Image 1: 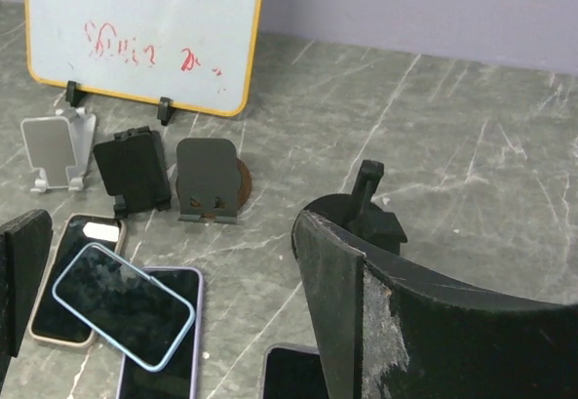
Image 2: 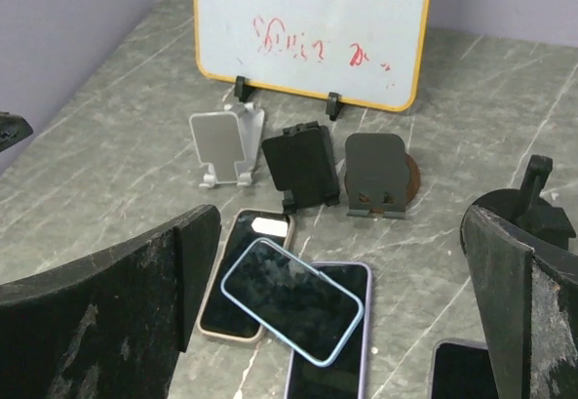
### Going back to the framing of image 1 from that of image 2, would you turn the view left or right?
right

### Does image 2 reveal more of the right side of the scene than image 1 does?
no

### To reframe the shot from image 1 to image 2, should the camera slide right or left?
left

